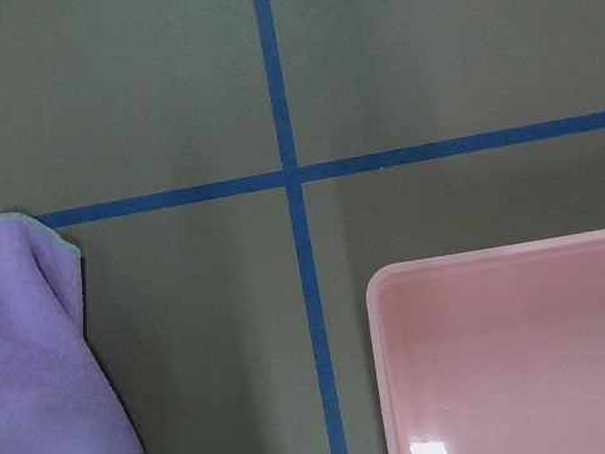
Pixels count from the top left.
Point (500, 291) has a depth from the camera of 35.1 centimetres.
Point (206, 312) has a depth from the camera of 36.4 centimetres.
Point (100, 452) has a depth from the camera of 34.6 centimetres.
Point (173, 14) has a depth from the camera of 38.1 centimetres.
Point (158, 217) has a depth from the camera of 37.1 centimetres.
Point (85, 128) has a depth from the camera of 37.8 centimetres.
